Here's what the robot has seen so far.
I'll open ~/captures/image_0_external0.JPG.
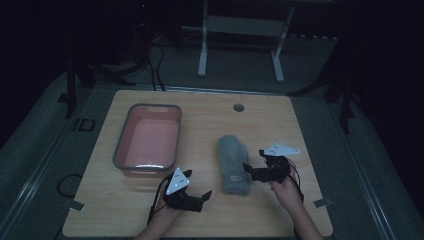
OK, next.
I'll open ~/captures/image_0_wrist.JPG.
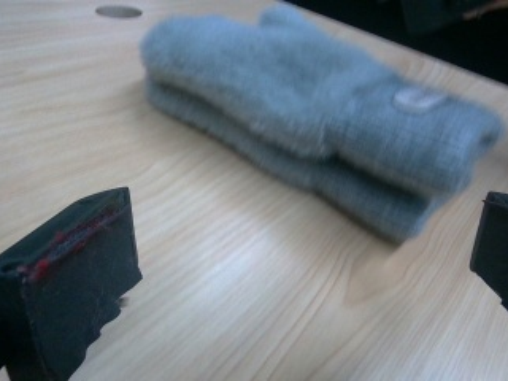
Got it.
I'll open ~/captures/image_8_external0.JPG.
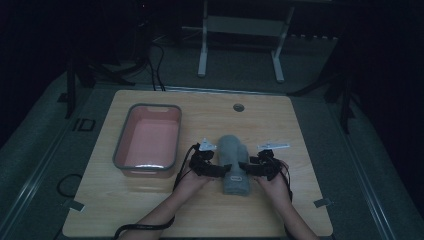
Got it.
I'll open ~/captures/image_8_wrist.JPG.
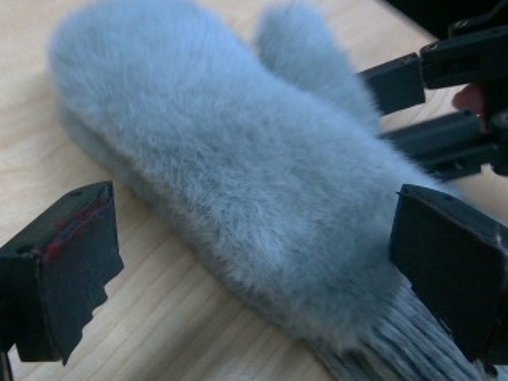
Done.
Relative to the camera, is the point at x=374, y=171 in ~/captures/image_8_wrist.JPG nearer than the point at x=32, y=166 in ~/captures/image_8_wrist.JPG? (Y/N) Y
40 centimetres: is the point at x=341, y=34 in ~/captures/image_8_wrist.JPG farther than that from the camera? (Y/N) N
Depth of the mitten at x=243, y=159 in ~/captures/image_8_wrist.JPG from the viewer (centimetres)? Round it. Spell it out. Eleven centimetres
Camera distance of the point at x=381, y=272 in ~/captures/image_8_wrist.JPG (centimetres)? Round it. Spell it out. Ten centimetres
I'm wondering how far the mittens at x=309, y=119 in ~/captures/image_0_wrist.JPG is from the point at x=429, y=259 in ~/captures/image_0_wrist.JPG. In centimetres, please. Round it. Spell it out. Nine centimetres
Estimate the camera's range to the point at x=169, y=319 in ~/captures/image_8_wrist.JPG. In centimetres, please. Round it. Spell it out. Thirteen centimetres
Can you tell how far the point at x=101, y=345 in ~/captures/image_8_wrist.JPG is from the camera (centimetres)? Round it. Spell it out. Eleven centimetres
